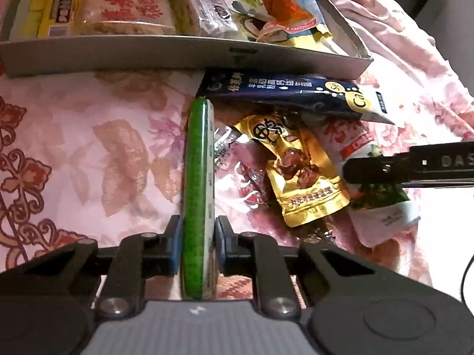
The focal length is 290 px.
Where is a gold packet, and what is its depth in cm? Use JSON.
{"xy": [300, 171], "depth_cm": 20.0}
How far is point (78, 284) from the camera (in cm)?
7.0
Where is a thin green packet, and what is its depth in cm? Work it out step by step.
Position in the image: (196, 187)
Edge pixels: (183, 198), (214, 199)
Apparent size = √((214 − 183)² + (199 − 198)²) = 31 px
Actual size ≈ 1.7 cm
Depth = focal length × actual size / apparent size = 290 × 1.7 / 31 = 15.9 cm
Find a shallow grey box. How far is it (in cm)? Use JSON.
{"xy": [139, 57], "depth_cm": 19.6}
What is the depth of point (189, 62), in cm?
21.3
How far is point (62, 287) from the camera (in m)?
0.062
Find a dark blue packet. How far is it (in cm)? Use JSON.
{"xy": [293, 94], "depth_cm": 20.7}
